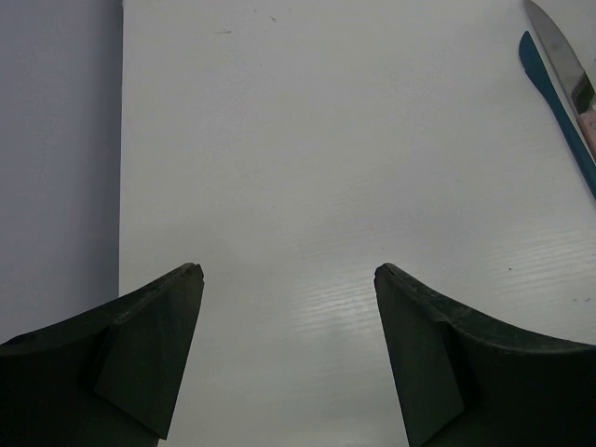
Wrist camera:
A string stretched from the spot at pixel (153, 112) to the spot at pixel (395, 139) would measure 25 centimetres.
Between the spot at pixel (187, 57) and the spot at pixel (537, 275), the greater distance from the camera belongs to the spot at pixel (187, 57).
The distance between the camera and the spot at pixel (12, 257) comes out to 28 centimetres.
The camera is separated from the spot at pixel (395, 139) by 30 centimetres.
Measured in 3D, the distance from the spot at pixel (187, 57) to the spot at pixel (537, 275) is 39 centimetres.
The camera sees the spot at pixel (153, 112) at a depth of 38 centimetres.
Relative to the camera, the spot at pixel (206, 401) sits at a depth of 28 centimetres.
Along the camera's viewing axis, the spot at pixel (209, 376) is 29 centimetres out.
